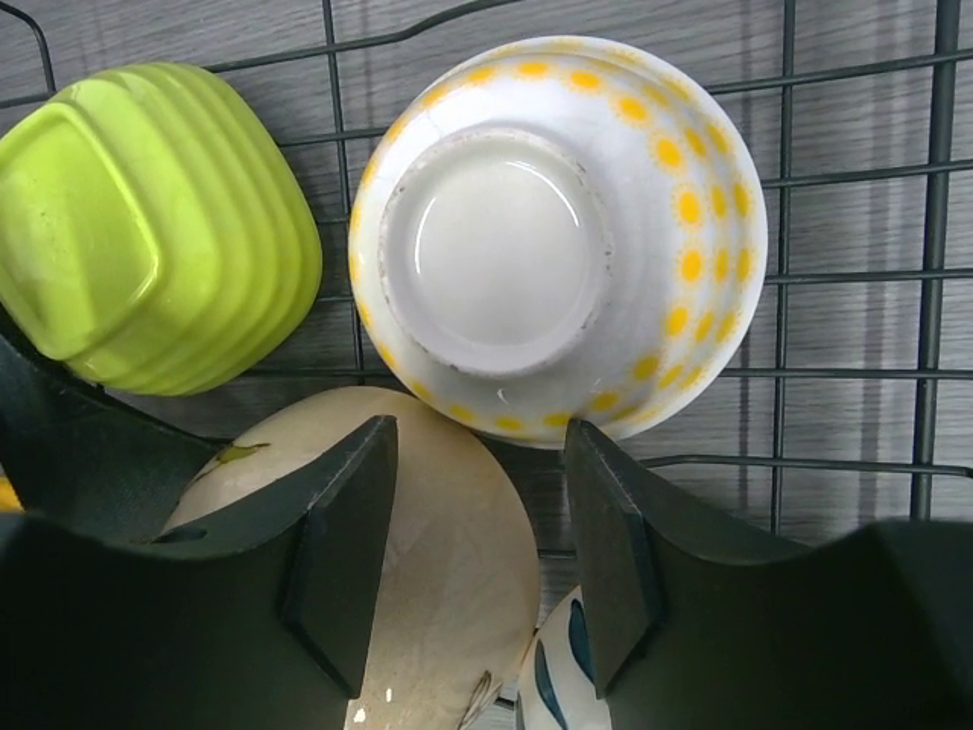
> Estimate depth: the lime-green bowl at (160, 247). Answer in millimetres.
roughly 157 mm
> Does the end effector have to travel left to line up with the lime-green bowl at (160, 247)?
yep
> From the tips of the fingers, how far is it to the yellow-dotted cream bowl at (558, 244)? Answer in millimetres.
roughly 53 mm
